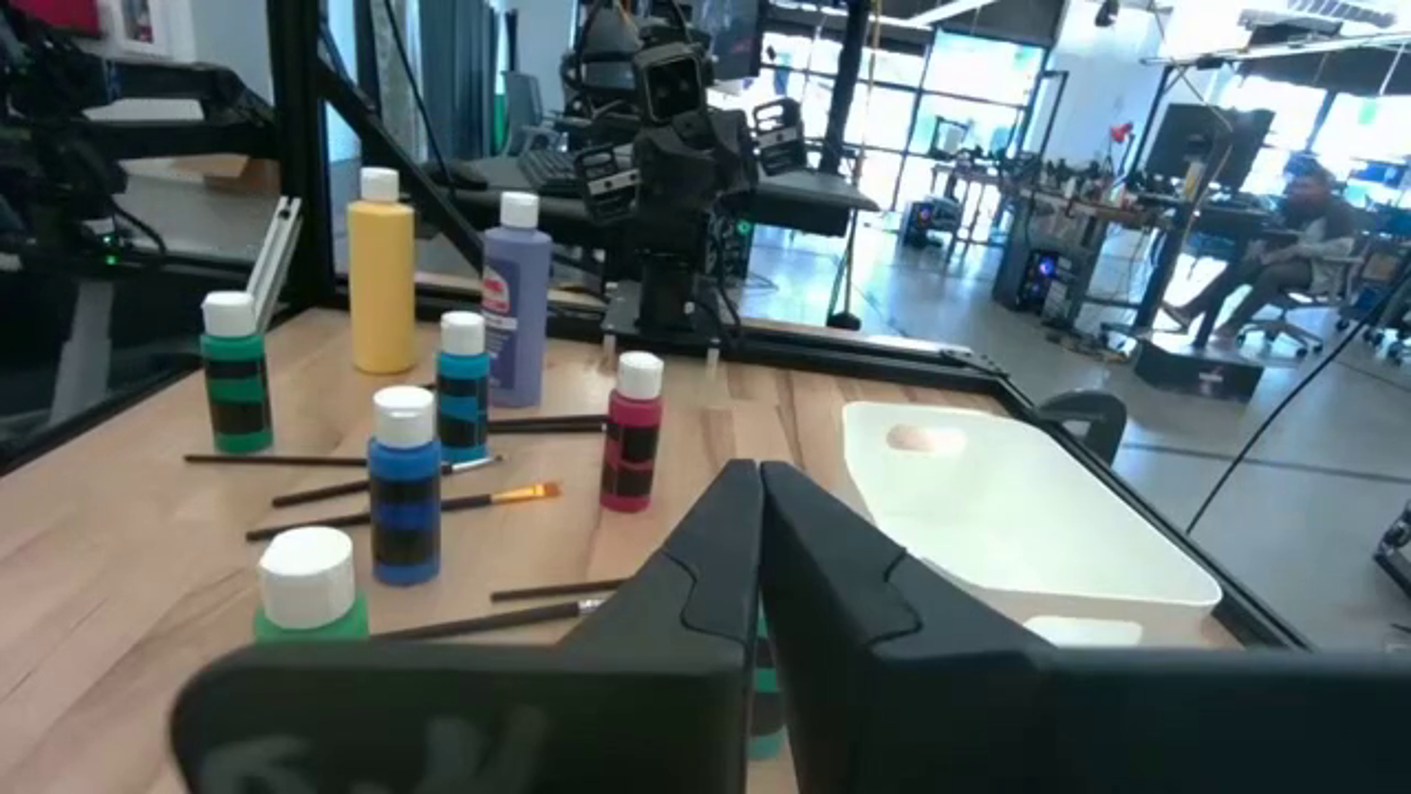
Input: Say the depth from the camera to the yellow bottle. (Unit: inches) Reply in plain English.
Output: 21.4 in from the camera.
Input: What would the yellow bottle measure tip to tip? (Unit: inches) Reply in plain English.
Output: around 6.5 in
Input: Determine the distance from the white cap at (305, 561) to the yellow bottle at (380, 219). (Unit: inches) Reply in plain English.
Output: ~15.1 in
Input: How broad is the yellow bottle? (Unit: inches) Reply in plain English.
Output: 1.9 in, roughly.
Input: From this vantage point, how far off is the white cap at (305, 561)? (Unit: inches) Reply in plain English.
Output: Its depth is about 9.1 in.
